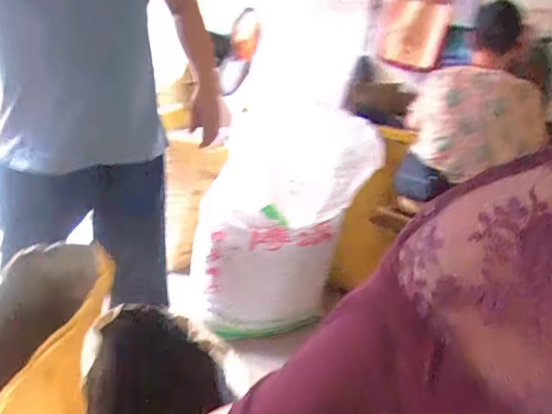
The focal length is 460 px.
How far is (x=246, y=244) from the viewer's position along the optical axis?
146.7 centimetres

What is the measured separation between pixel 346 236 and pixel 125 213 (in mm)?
773

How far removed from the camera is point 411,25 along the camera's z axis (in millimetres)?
2508

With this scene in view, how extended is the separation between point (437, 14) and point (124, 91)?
2.01m

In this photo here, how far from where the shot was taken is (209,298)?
1560 mm

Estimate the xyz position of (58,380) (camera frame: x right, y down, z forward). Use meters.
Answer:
(-0.327, 0.261, 0.703)

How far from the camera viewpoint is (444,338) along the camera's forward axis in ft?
0.62

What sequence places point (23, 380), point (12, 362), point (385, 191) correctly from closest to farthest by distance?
point (23, 380) → point (12, 362) → point (385, 191)

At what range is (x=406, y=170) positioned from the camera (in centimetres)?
157.5

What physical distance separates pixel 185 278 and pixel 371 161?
1065 mm

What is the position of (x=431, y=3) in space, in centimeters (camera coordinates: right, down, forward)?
(84.3, -110.3, 249.5)

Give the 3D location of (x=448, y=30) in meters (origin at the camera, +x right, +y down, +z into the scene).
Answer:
(0.860, -0.882, 2.301)

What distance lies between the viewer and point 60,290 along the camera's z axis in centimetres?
84.5

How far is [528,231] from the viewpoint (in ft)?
0.56

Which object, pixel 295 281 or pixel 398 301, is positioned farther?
pixel 295 281

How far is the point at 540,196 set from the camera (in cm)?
17.6

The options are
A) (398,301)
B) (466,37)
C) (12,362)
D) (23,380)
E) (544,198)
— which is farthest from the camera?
(466,37)

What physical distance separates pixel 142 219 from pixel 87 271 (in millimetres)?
595

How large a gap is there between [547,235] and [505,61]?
170.6 cm

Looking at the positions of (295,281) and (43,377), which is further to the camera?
(295,281)

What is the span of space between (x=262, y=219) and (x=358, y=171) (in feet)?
1.10

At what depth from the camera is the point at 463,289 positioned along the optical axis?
0.18 metres

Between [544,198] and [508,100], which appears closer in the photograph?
[544,198]
